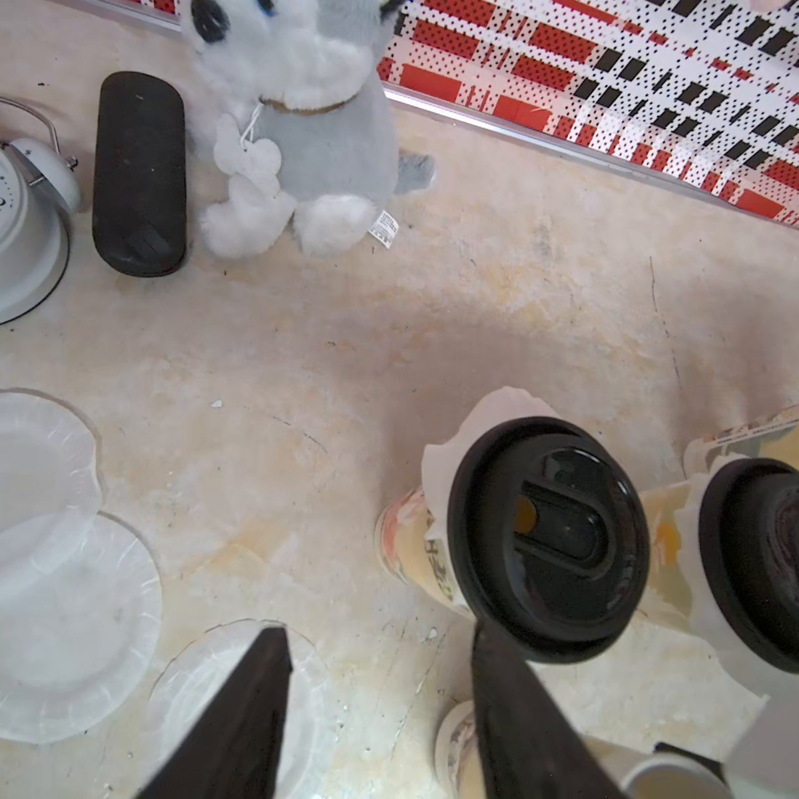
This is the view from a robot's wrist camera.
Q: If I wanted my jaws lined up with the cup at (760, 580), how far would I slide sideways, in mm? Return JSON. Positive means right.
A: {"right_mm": 162}
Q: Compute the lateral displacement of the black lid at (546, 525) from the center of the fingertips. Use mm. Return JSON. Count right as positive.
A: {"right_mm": 64}
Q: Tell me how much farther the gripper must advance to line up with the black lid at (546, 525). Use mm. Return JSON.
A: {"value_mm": 70}
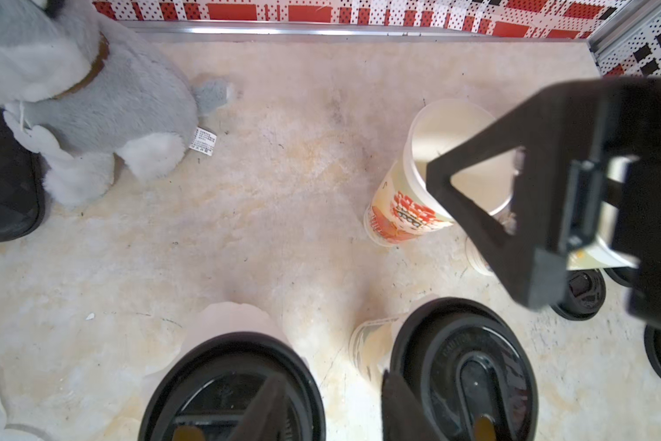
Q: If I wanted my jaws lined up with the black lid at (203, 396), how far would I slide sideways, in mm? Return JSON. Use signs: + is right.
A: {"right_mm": -59}
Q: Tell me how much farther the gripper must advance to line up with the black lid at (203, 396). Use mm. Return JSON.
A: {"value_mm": 25}
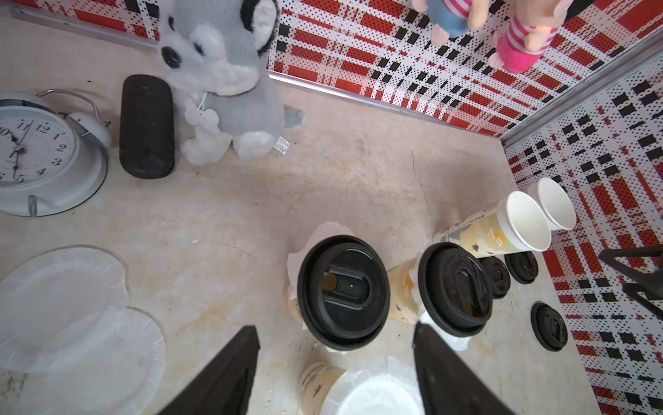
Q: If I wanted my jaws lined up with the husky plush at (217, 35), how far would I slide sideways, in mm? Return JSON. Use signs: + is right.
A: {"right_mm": -115}
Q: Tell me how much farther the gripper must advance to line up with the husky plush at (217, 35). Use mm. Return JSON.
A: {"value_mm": 212}
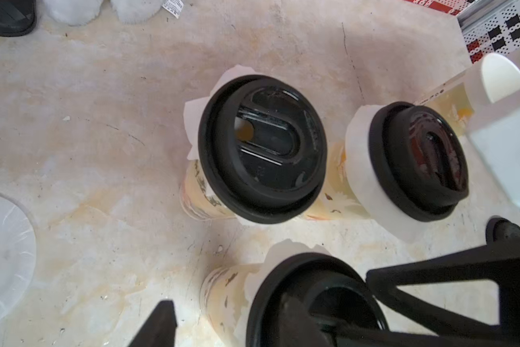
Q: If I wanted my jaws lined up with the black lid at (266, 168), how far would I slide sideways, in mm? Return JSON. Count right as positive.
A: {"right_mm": 22}
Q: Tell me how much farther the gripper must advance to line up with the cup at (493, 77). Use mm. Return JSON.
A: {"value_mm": 239}
